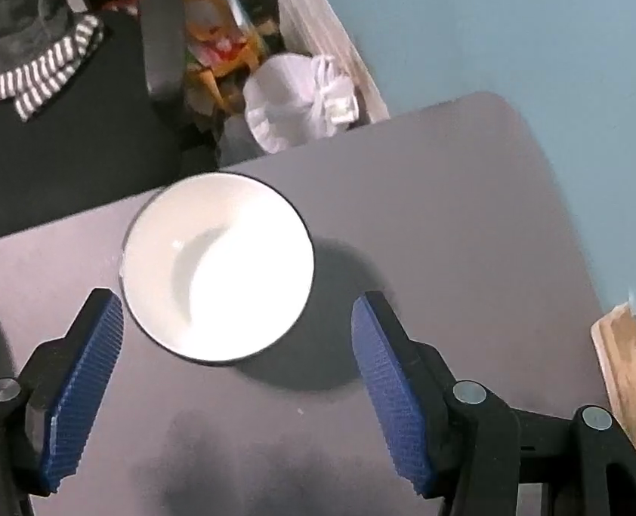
- Camera distance of point (68, 90) in inches?
- 24.2 inches
- Camera distance of the bowls at pixel (219, 277) in inches?
- 12.5 inches
- Camera distance of point (397, 391) in inches?
- 3.6 inches
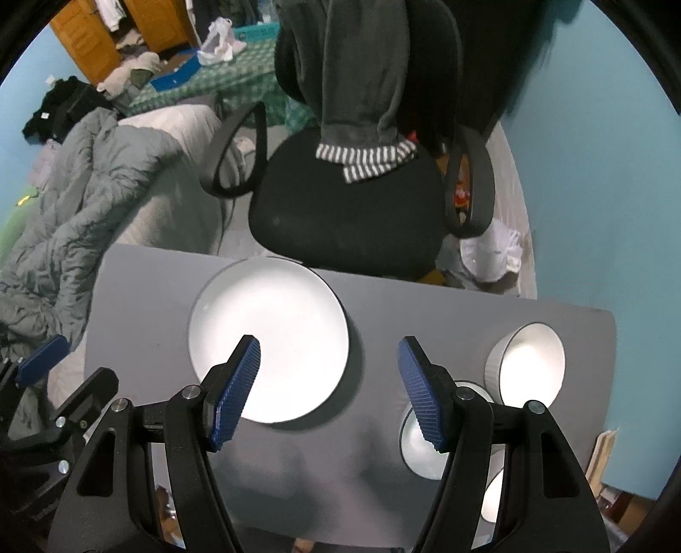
- Camera distance of the bench at pixel (426, 323) in inches?
- 11.6 inches
- Camera distance of the smaller bowl at pixel (419, 447) in inches?
- 9.5 inches
- Camera distance of point (365, 97) in inches?
- 21.1 inches
